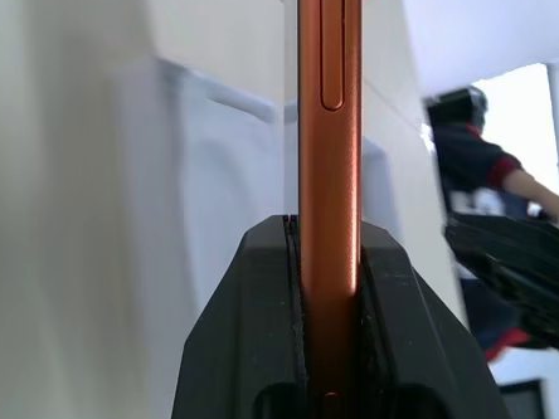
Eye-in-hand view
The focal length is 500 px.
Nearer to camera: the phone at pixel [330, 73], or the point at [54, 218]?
the phone at pixel [330, 73]

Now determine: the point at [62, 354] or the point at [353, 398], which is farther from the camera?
the point at [62, 354]

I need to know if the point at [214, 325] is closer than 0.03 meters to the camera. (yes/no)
no

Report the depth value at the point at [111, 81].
approx. 0.187 meters

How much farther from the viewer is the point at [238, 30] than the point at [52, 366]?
approx. 0.133 meters

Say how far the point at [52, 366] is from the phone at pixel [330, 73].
approx. 0.124 meters

